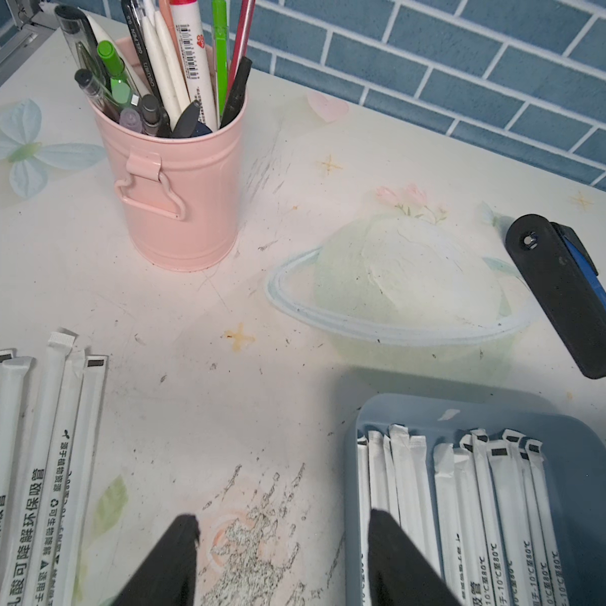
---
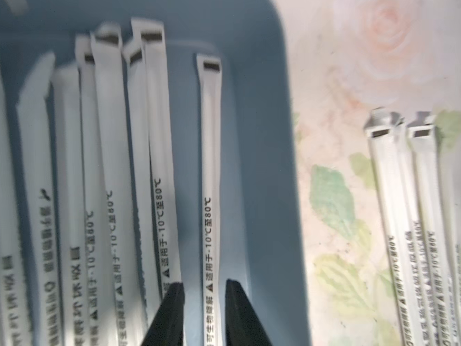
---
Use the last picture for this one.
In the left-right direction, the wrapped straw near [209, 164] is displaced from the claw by 0.3 cm to the right.
